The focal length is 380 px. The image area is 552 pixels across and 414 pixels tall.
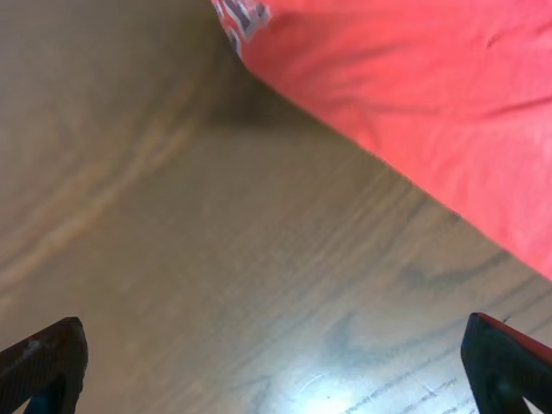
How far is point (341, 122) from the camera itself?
0.913 feet

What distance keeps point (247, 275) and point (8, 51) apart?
283mm

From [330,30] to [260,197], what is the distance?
13.3cm

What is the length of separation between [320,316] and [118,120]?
0.720 feet

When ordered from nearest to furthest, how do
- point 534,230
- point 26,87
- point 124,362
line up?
1. point 534,230
2. point 124,362
3. point 26,87

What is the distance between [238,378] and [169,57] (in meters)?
0.25

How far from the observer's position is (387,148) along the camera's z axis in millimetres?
272

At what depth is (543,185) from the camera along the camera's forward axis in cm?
25.6

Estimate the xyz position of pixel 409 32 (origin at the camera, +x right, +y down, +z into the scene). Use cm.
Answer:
(9.5, -12.4, 27.2)

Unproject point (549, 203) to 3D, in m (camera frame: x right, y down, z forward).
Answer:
(0.182, -0.002, 0.255)

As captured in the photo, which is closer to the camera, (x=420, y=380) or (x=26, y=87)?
(x=420, y=380)

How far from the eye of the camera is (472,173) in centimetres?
26.3

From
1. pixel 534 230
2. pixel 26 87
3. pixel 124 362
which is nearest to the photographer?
pixel 534 230

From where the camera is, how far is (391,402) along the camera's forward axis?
26.5 centimetres

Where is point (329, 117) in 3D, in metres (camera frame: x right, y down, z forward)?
(0.039, -0.065, 0.280)

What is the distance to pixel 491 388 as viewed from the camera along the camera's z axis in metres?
0.08

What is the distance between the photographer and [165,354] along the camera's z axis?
291 mm

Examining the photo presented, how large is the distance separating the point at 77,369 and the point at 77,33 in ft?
1.03

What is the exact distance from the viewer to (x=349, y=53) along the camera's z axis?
27.8 centimetres

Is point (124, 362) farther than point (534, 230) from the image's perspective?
Yes

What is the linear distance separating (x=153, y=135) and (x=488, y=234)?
25.6 cm

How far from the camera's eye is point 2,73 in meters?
0.33
